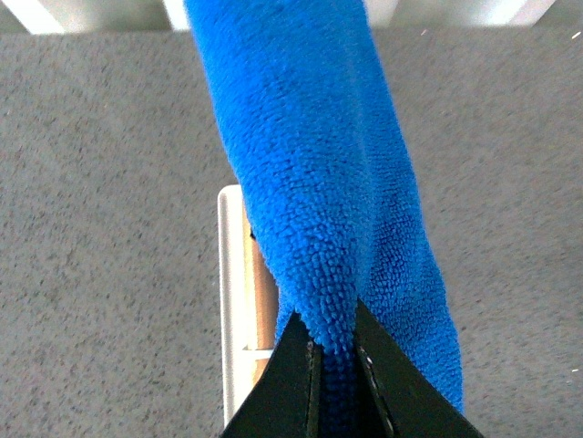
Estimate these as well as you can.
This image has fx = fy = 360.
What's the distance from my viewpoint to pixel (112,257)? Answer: I'd say 0.288 metres.
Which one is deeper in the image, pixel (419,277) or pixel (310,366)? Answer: The more distant is pixel (419,277).
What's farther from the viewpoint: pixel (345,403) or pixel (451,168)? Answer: It would be pixel (451,168).
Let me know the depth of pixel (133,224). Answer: 0.296 metres from the camera.
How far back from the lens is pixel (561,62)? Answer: Depth: 0.361 metres.
